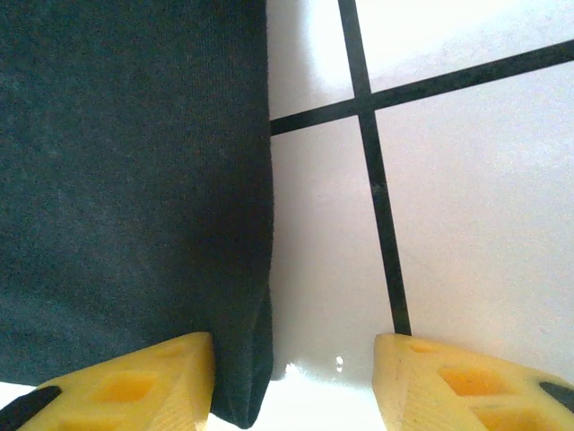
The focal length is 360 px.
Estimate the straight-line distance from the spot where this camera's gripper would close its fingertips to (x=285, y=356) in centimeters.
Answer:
0.5

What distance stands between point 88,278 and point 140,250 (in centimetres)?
2.3

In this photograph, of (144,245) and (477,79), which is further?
(144,245)

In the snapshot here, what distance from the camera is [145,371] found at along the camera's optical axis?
0.231 ft

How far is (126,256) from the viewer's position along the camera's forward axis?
0.102 metres

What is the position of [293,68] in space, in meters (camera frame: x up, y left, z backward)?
(0.036, -0.002, -0.085)

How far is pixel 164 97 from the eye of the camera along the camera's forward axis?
0.091m

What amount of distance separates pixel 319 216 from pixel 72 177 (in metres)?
0.075

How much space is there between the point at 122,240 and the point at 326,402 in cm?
7.3

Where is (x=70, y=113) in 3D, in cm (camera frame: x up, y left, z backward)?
(3.0, 6.2, -10.1)

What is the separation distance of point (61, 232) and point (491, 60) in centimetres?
12.2

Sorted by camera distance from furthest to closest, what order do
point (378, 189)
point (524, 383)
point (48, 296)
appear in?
point (48, 296)
point (378, 189)
point (524, 383)

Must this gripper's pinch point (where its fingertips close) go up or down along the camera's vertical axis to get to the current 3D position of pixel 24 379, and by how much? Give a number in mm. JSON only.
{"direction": "down", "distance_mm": 22}

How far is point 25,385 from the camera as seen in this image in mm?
126

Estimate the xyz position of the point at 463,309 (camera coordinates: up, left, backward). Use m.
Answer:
(-0.020, -0.040, -0.079)

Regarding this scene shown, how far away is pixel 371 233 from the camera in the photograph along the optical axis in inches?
3.28

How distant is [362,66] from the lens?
0.079 metres

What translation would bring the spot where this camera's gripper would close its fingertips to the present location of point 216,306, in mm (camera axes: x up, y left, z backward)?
(11, 21, -3)

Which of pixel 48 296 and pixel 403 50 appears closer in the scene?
pixel 403 50

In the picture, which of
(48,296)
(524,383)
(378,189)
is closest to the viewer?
(524,383)

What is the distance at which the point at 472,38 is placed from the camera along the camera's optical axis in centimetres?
7.2

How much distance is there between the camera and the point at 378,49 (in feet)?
0.255

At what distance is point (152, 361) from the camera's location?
0.074 meters

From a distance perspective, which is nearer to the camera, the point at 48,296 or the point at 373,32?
the point at 373,32

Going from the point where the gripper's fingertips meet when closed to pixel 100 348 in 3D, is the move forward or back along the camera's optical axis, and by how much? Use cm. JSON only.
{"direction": "forward", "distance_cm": 2.0}

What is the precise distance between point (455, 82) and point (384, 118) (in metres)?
0.016

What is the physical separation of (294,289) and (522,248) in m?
0.052
